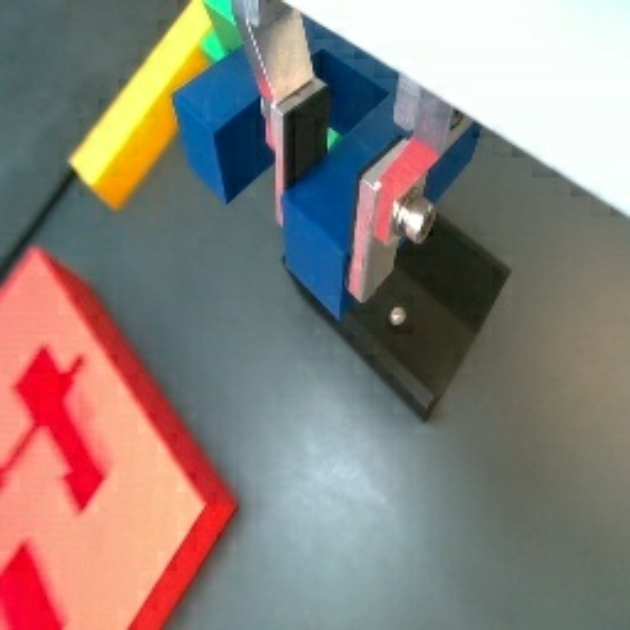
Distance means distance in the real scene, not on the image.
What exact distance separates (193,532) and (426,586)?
5.81 inches

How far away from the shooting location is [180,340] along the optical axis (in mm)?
327

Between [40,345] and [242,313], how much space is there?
0.155m

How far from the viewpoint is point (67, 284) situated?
1.045 feet

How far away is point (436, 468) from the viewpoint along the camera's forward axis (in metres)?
0.254

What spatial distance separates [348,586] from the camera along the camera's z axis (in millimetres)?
250

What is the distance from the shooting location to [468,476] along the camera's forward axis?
24.8 cm

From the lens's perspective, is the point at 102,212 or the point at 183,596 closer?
the point at 183,596

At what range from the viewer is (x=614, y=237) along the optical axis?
26.2cm

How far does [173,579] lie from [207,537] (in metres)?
0.028

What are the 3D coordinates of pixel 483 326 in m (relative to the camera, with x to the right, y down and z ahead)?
(0.123, 0.004, 0.269)

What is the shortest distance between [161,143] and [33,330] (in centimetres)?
17.6

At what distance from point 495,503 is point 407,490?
0.054 meters

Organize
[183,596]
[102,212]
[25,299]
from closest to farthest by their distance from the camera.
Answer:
[183,596]
[25,299]
[102,212]

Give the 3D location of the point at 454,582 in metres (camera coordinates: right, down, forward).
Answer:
(0.091, 0.123, 0.236)

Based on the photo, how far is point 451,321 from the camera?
0.882ft

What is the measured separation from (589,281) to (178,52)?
14.64 inches

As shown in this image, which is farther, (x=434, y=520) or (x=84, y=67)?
(x=84, y=67)

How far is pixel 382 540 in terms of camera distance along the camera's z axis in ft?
0.826

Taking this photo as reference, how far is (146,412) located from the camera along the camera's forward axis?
262 mm

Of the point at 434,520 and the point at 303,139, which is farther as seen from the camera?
the point at 434,520

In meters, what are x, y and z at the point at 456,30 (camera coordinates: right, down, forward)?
(0.026, -0.038, 0.067)

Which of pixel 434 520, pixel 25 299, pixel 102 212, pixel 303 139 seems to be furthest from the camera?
pixel 102 212
